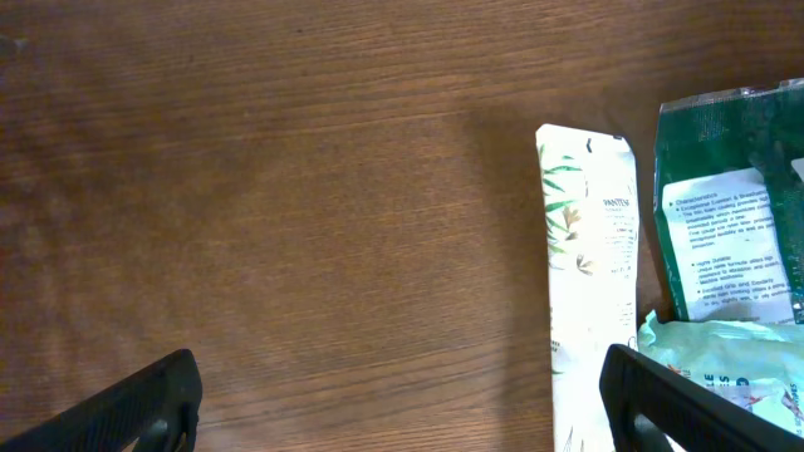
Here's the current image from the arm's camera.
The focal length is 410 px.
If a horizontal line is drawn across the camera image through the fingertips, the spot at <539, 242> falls above it.
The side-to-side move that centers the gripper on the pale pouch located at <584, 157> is 9 centimeters right.
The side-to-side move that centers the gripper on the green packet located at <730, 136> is 18 centimeters right.
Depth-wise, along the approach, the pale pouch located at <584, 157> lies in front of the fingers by 13 centimeters.
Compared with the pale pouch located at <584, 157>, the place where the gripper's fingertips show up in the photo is lower.
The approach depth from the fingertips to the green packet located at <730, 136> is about 15 centimeters.
